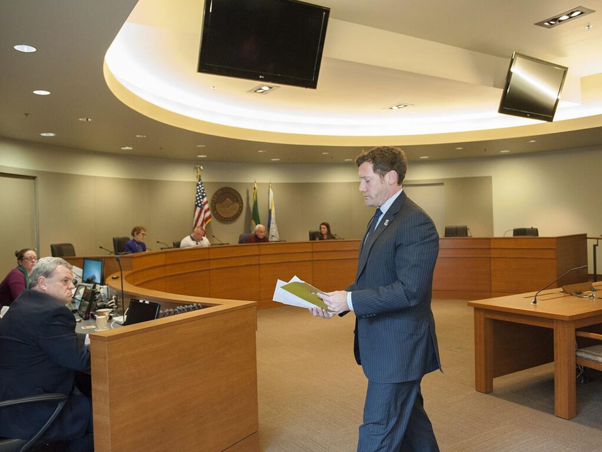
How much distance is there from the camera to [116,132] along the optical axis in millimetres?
7648

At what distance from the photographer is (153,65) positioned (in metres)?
6.38

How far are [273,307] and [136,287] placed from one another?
16.0 feet

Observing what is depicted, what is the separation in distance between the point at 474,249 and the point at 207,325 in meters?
7.51

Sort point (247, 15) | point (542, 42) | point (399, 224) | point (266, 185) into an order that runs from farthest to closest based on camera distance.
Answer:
1. point (266, 185)
2. point (542, 42)
3. point (247, 15)
4. point (399, 224)

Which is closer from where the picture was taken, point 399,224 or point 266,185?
point 399,224

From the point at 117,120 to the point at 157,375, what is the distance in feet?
16.9

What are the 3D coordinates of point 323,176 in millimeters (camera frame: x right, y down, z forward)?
(553, -1252, 12655)

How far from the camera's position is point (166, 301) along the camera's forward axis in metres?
3.29

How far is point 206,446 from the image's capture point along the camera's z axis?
2.72 metres

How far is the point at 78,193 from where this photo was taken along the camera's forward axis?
9366 mm

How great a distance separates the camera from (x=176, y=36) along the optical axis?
5387 millimetres

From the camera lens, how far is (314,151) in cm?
1048

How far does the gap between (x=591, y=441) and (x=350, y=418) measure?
1597mm

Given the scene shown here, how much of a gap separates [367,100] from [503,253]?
12.0 feet

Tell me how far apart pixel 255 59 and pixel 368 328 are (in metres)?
2.85

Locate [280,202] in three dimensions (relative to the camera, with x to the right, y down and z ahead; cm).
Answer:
(-51, -58, 1230)

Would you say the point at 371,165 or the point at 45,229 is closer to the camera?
the point at 371,165

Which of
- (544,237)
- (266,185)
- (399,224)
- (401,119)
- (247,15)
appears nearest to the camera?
(399,224)

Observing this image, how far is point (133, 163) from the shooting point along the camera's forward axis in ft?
34.1

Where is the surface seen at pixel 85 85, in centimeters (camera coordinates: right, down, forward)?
(-219, -143, 506)

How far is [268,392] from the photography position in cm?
440

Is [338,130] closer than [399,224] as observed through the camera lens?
No
